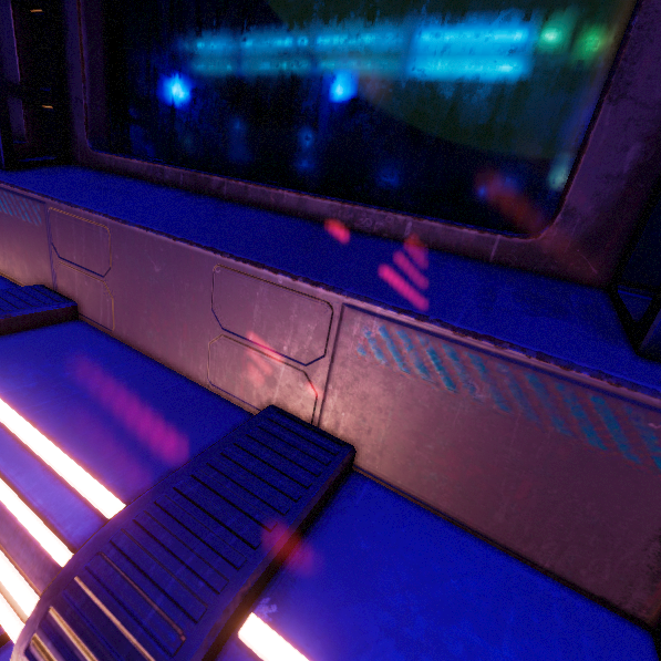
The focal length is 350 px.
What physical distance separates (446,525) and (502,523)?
175 mm

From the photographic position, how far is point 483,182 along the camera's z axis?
5.03ft

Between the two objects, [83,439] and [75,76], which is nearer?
[83,439]

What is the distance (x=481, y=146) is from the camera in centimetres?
150

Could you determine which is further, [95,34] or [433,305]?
[95,34]

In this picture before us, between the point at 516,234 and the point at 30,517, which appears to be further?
the point at 516,234

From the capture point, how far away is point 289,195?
1804 millimetres

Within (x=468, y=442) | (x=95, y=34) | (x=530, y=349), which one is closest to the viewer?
(x=530, y=349)

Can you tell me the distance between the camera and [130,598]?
0.80 m

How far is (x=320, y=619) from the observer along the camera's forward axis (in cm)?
89

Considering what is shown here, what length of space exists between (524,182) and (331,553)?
61.1 inches

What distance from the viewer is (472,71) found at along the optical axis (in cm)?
145

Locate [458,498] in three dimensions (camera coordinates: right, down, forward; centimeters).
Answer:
(42, 55, 119)

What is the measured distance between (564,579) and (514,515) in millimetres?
224

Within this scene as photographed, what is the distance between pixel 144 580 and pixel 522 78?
2038mm

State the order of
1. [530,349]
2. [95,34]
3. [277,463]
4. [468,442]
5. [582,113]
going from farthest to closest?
[95,34] > [582,113] > [277,463] > [468,442] > [530,349]

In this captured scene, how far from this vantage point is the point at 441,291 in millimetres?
1228

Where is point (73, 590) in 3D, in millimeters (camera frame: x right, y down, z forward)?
(-589, 595, 817)

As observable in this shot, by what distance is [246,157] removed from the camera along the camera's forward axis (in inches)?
81.8

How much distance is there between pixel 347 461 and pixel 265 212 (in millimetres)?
1300

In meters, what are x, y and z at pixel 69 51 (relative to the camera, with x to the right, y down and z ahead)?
(-1.77, -1.89, 2.32)

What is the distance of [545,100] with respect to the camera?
4.47 feet

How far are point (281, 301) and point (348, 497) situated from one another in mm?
737
